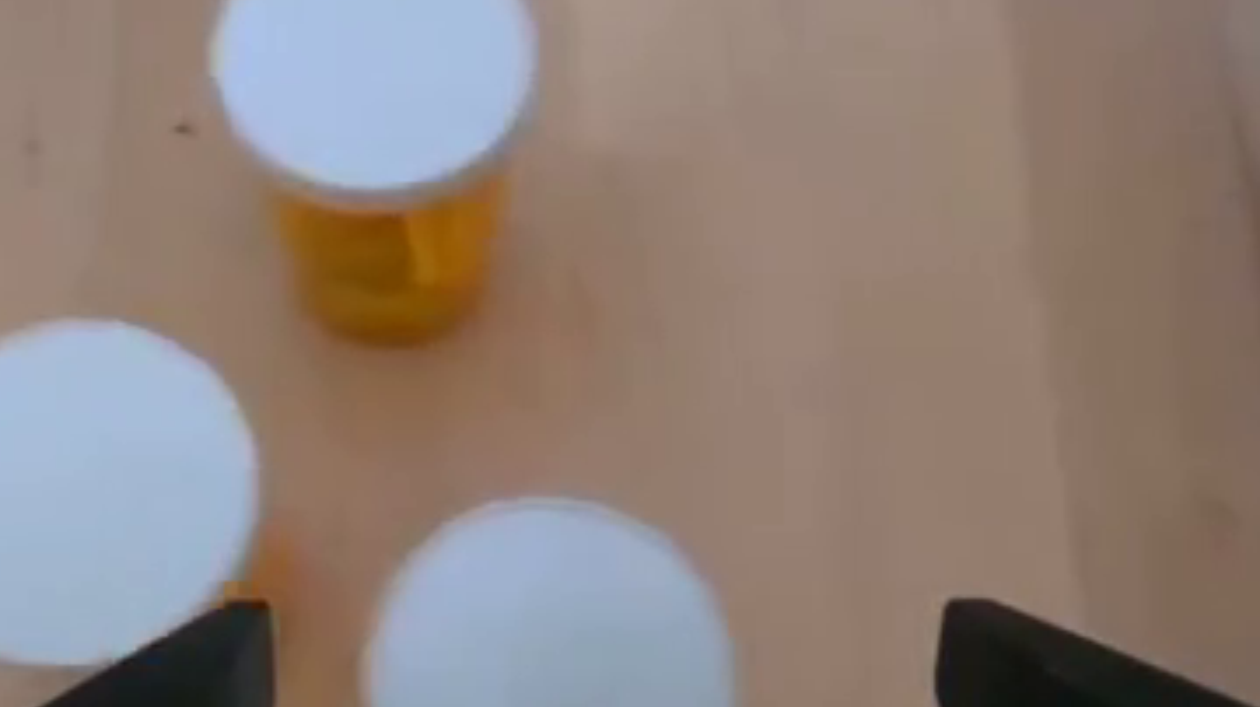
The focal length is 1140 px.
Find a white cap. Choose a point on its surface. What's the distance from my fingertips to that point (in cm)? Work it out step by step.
Where the fingertips would meet: pixel (615, 679), depth ≈ 10.9 cm
White cap: pixel (547, 652), depth ≈ 13.8 cm
Forward = object depth - fingertip depth = 13.8 - 10.9 = 2.9 cm
Right of the fingertips ≈ -0.5 cm
Down from the fingertips ≈ 0.2 cm
Total distance = sqrt(forward^2 + right^2 + down^2) = sqrt(2.9^2 + (-0.5)^2 + 0.2^2) = 2.9 cm
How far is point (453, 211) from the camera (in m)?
0.17
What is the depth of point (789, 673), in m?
0.21
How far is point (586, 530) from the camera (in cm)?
14.3
